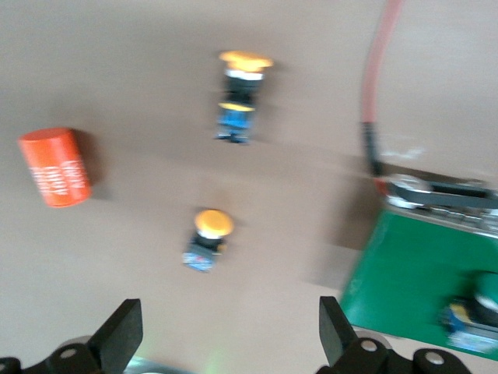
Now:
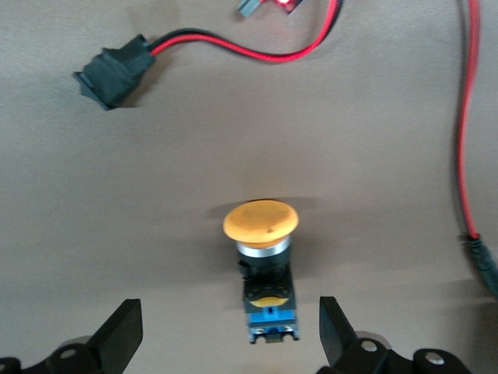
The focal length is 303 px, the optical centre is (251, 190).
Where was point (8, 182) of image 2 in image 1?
out of view
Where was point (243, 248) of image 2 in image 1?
[230, 71]
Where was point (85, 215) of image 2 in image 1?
[139, 27]
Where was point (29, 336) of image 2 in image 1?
[73, 107]
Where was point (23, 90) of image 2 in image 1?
out of view
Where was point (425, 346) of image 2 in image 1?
[322, 198]
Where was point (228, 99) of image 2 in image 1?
out of view
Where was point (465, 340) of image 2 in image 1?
[347, 201]
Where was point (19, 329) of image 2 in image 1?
[69, 99]
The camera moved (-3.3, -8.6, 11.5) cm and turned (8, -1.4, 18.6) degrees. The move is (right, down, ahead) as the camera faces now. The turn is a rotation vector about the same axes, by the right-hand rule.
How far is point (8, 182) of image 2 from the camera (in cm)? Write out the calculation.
Match in image 1: out of view, so can't triangulate
Depth ≈ 17.2 cm
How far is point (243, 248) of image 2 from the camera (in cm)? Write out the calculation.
Match in image 1: (230, 71)
Lens distortion: small
Corrected for the turn = (230, 71) rotated by (-8, 1.4, -18.6) degrees = (209, 128)
Disparity in y = 128 - 248 = -120 px
Pixels from centre = 128 - 190 = -62 px
Depth = (focal length * move down - pixels from centre * move ahead) / disparity = (303 * (-8.6) - (-62) * 11.5) / (-120) = (-2605.8 - (-713)) / (-120) = -1892.8 / (-120) = 15.8 cm
